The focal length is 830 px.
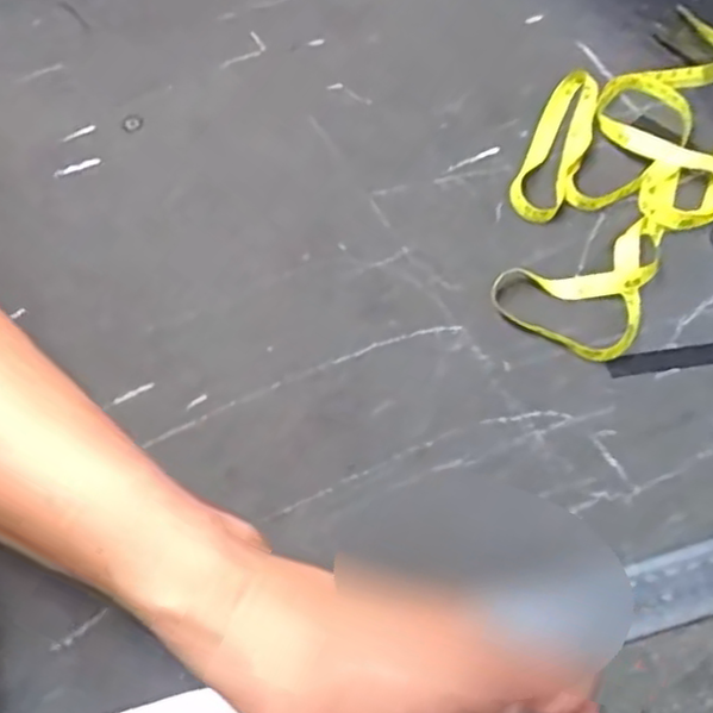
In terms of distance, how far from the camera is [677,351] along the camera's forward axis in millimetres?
426

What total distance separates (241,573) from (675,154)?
14.20 inches

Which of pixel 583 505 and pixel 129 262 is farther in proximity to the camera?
pixel 129 262

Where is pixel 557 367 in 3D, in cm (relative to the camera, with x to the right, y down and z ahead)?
(10.3, 0.5, 42.3)

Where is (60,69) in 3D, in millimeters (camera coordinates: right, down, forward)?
(-204, -198, 577)

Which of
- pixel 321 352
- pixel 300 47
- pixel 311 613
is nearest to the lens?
pixel 311 613

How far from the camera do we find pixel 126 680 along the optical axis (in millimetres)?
339

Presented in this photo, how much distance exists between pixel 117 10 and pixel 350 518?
0.447m

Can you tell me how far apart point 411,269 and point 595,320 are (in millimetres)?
104

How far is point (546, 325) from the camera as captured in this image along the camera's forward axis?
43.7 cm

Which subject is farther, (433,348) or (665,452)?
(433,348)

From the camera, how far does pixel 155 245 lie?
48.9 centimetres

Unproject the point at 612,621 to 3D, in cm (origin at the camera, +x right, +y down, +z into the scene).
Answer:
(10.7, 11.1, 34.5)

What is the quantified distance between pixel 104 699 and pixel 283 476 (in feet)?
0.391

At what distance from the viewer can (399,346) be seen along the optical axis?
1.422ft

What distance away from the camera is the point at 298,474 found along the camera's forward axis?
1.294ft

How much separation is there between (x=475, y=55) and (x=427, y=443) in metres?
0.297

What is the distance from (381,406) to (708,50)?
369 millimetres

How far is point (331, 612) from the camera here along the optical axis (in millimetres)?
273

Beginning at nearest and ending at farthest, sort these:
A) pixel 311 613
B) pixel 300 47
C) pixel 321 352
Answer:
1. pixel 311 613
2. pixel 321 352
3. pixel 300 47

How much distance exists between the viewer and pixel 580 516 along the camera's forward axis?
37.9 cm

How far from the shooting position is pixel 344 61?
0.570 m
